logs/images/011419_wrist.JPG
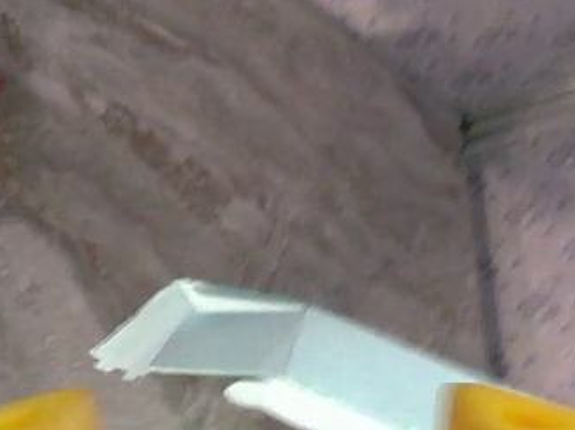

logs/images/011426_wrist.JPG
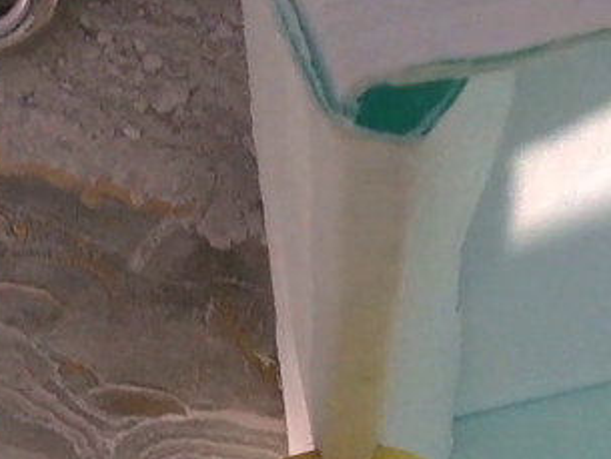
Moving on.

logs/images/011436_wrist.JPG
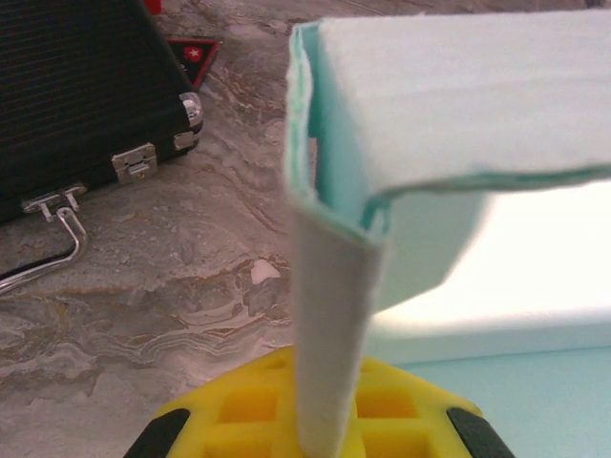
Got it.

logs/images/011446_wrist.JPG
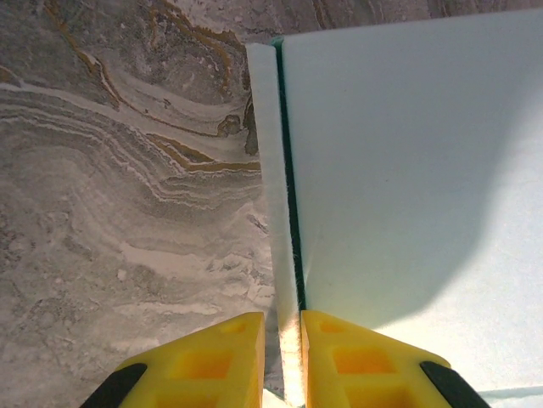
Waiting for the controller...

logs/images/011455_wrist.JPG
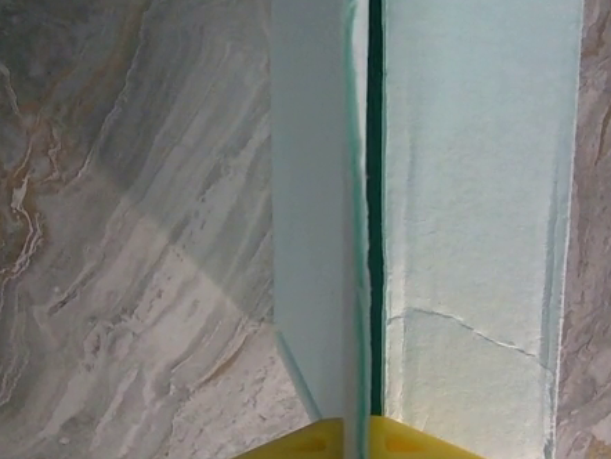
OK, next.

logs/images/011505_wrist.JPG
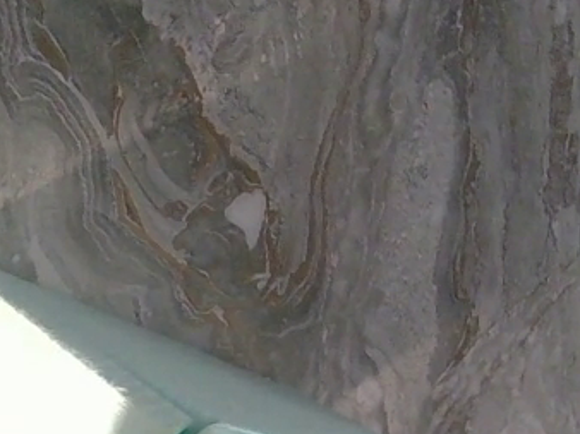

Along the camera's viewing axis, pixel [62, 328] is one hundred thirty-five millimetres out.
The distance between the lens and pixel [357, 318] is three hundred nine millimetres.
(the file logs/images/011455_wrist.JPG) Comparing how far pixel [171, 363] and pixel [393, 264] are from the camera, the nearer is pixel [393, 264].
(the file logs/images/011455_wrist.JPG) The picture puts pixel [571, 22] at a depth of ninety millimetres.
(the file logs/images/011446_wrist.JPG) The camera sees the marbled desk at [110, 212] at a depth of eighty-eight millimetres.
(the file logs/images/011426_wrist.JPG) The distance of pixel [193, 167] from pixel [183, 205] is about seven millimetres.
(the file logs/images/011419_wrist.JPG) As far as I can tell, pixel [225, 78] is five hundred sixty millimetres from the camera.
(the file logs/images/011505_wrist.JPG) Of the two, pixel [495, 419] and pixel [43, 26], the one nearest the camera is pixel [43, 26].
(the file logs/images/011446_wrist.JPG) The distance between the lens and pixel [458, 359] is one hundred three millimetres.
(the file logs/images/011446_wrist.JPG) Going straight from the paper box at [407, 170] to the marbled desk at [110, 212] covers eighty-one millimetres.
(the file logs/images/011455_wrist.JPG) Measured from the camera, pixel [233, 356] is one hundred ninety-five millimetres away.
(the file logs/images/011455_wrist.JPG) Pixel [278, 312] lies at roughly one hundred eighty-seven millimetres from the camera.
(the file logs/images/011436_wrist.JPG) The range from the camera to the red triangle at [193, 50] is three hundred eight millimetres.
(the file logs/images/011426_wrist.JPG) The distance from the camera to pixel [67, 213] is one hundred forty-four millimetres.
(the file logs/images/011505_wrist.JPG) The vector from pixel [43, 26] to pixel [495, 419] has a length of three hundred eighty-four millimetres.
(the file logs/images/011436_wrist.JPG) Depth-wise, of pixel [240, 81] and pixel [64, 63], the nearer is pixel [64, 63].
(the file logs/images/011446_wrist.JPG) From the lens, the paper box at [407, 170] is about ninety-one millimetres away.
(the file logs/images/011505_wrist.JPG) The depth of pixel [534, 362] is four hundred seventy-four millimetres.
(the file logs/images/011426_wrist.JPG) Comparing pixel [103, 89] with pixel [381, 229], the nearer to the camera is pixel [381, 229].
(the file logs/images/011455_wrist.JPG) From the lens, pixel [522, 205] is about ninety-two millimetres away.
